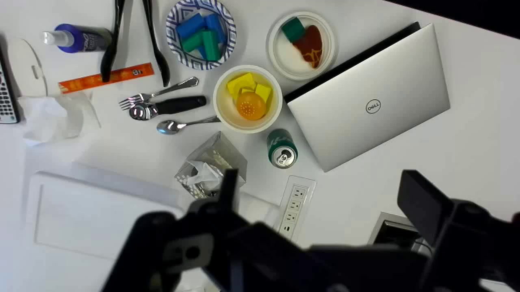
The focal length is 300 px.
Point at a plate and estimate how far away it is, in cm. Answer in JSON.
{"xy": [280, 61], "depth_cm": 68.6}
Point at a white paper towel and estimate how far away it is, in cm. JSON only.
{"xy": [55, 117], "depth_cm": 70.1}
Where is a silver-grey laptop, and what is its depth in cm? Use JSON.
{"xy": [371, 101], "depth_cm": 68.2}
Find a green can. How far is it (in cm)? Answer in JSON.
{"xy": [281, 148], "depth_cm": 63.2}
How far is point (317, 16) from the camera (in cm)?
65.3
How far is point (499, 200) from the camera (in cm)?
83.2
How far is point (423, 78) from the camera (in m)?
0.671
